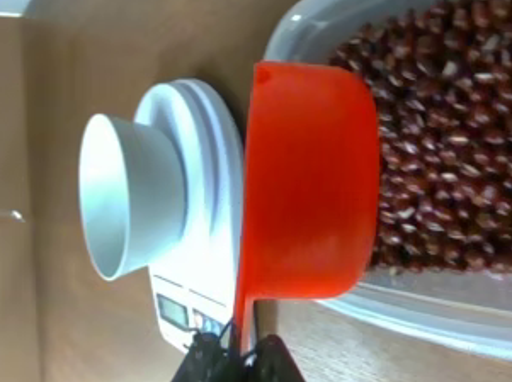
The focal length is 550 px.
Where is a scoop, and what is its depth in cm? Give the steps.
Pixel: (312, 128)
Opposite edges: (245, 198), (376, 208)
Span in pixels = √((376 - 245)² + (208 - 198)²) = 131 px
Actual span ≈ 2.6 cm
Distance = focal length · actual span / span in pixels = 550 · 2.6 / 131 = 10.9 cm
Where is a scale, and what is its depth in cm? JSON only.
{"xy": [182, 109], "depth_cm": 38.8}
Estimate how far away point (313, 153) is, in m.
0.102
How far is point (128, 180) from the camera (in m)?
0.352
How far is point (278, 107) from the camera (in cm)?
10.6
